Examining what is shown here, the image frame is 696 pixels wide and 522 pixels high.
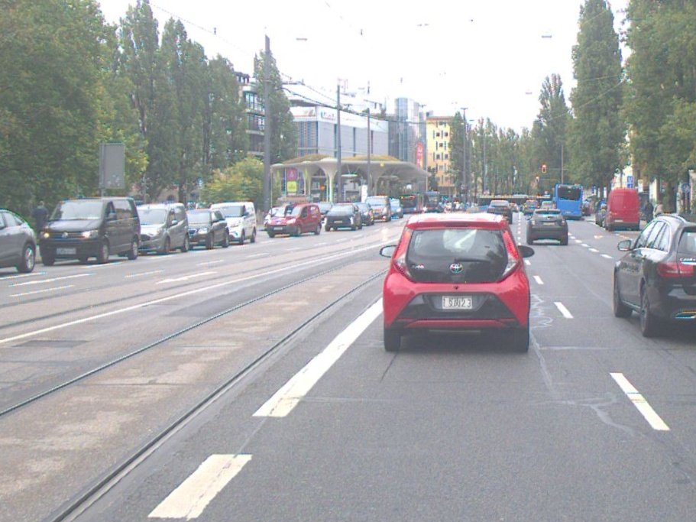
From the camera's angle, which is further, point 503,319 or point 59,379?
point 503,319

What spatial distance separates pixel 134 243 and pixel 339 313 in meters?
23.7

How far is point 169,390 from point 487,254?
153 inches

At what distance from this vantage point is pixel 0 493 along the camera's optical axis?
6.89 meters

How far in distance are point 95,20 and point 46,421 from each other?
61.9m

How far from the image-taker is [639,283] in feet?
45.1

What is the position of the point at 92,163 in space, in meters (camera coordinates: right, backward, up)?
(-13.86, -69.35, 5.12)

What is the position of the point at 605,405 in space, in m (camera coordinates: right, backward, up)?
(2.04, -9.69, -1.10)

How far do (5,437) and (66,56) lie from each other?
58897 mm

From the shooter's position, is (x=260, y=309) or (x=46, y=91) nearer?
(x=260, y=309)

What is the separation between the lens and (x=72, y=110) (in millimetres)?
71172

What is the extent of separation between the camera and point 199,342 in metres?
14.7

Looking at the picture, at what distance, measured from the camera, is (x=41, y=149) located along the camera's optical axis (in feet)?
229

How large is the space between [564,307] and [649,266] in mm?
5632

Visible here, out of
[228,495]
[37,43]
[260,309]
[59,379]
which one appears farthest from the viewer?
[37,43]

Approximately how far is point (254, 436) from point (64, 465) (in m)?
1.42

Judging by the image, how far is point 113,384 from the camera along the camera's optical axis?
11117 mm

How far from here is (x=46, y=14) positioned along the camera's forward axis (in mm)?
65454

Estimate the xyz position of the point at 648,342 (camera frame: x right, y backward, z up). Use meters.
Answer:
(3.52, -14.23, -0.92)

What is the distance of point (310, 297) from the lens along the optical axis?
70.8 feet

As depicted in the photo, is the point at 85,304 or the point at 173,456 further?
the point at 85,304

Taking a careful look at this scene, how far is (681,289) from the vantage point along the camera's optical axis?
1366 centimetres

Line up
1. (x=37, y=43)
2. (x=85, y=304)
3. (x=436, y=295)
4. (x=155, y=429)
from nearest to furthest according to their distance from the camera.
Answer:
(x=155, y=429)
(x=436, y=295)
(x=85, y=304)
(x=37, y=43)
